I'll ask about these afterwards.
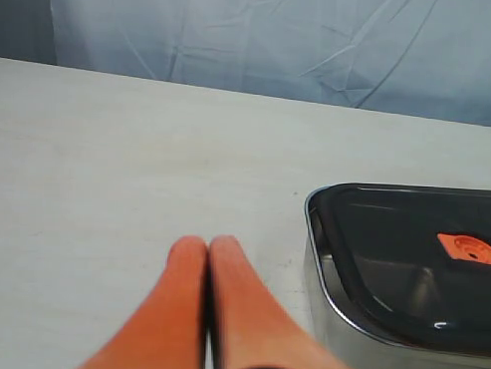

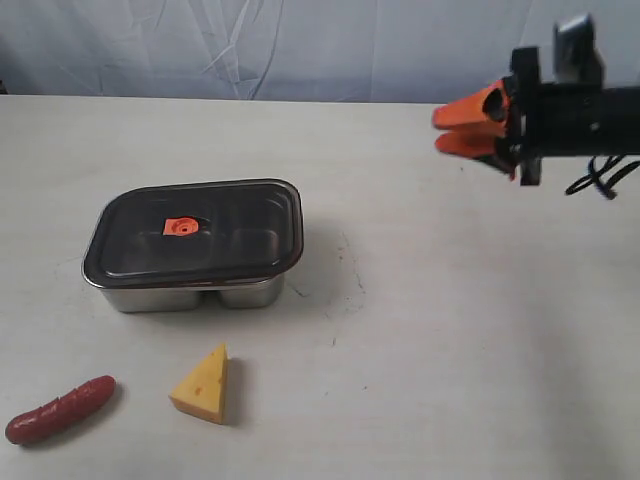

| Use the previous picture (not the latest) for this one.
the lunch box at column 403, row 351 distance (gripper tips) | 0.20 meters. |
